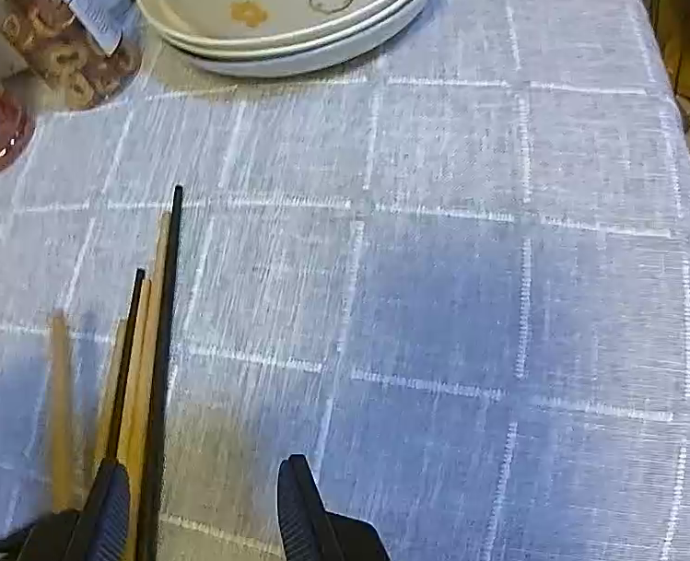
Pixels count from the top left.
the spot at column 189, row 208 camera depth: 26.3cm.
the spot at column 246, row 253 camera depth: 24.6cm.
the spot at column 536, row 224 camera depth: 22.5cm.
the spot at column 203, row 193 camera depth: 26.5cm.
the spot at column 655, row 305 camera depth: 20.2cm.
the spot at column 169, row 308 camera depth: 24.3cm.
